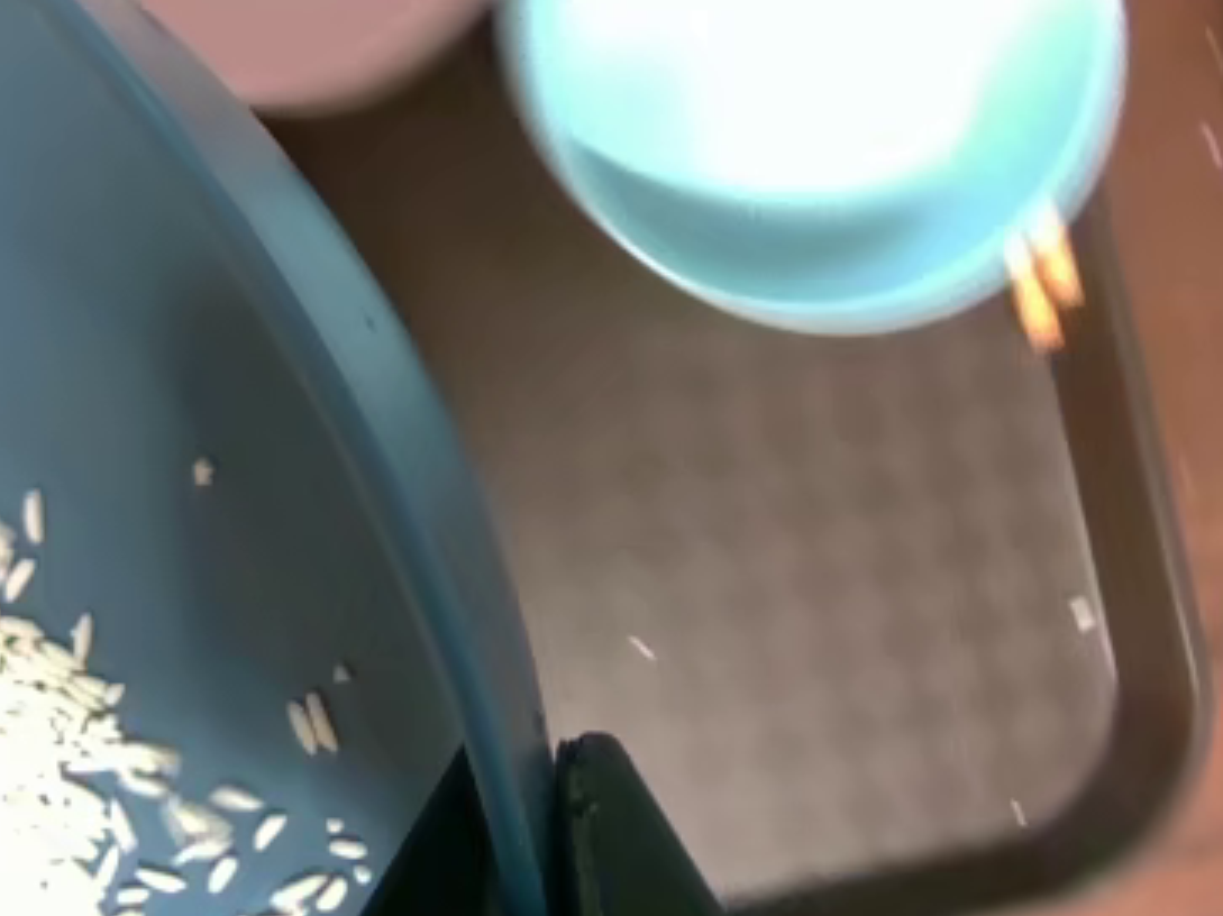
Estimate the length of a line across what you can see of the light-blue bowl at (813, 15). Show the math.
Actual size ≈ 12.0 cm
Opposite edges: (510, 63), (1123, 63)
Size in the image = 1123 - 510 = 613 px
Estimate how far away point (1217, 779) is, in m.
0.26
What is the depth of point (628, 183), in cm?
25.1
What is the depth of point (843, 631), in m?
0.26
